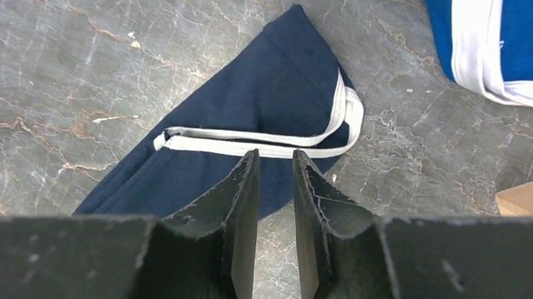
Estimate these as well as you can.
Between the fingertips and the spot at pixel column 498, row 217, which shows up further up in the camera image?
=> the fingertips
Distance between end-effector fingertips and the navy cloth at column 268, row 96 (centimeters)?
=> 7.5cm
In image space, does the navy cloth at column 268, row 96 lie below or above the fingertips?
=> above
